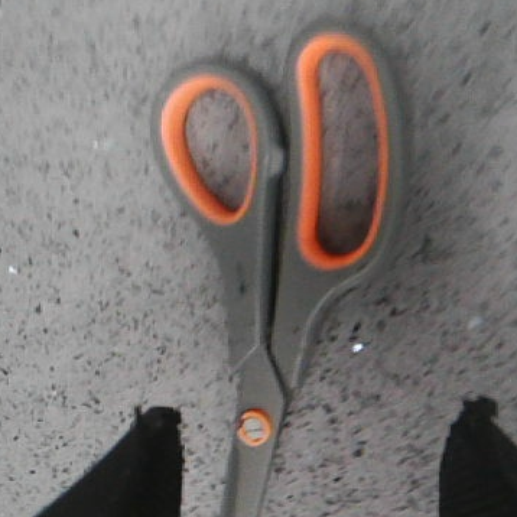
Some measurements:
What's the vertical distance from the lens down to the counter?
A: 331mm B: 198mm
B
